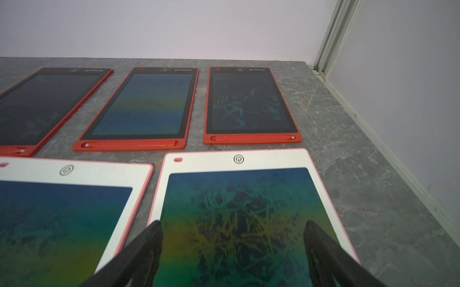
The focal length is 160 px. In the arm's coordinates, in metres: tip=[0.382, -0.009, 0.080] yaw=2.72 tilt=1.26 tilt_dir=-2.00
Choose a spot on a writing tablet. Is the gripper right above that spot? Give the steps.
Writing tablet: at (142, 120)
Spot straight below the gripper: (231, 258)
Offset right in the picture ≈ -0.141 m
Offset up in the picture ≈ 0.167 m
Picture right, in the arm's axes = (cos(yaw), sin(yaw)) = (cos(2.72), sin(2.72)) = (-0.912, 0.409)
Picture up, in the arm's axes = (-sin(yaw), cos(yaw)) = (-0.409, -0.912)
Move = offset right × picture right + offset up × picture up = -0.141 × (-0.912, 0.409) + 0.167 × (-0.409, -0.912) = (0.060, -0.210) m
New position = tip + move = (0.382, -0.009) + (0.060, -0.210) = (0.442, -0.219) m
Distance to move = √(0.060² + (-0.210)²) = 0.218 m
Lined up (within 0.02 m)? 0.218 ≥ 0.02, so no
